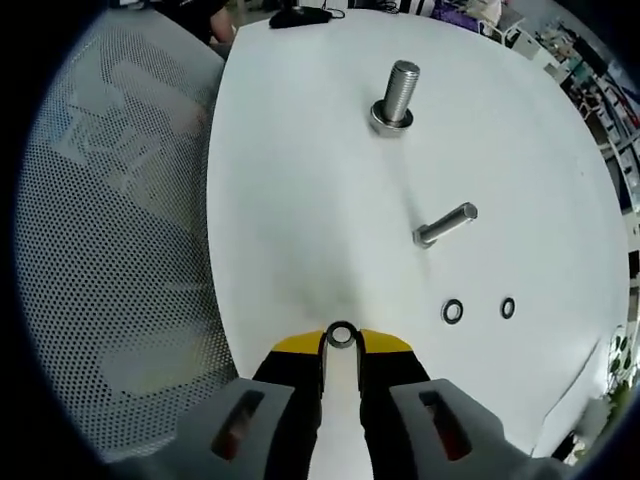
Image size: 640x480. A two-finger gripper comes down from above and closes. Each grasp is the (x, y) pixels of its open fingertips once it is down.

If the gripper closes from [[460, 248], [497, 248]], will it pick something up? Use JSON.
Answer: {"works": false, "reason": "misses"}

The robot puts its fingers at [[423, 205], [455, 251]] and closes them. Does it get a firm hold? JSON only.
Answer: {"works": true}

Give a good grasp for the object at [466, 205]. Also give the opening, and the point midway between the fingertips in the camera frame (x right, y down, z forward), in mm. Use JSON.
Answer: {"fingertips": [[417, 225], [465, 229]], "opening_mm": 35, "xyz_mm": [66, -7, 115]}

